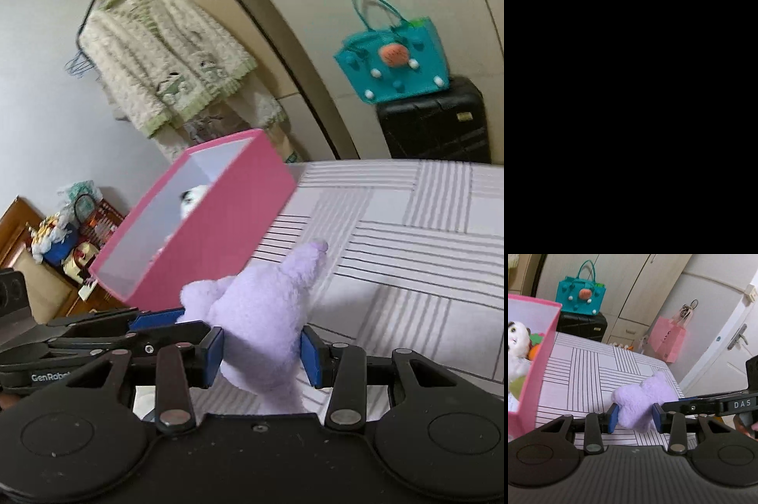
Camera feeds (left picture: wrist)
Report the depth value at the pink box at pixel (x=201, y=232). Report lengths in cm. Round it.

33

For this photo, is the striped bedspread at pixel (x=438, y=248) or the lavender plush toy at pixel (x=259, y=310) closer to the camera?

lavender plush toy

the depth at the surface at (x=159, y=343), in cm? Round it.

14

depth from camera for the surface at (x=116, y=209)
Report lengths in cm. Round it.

146

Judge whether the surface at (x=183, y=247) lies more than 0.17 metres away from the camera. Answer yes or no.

yes

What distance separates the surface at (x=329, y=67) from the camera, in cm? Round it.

87

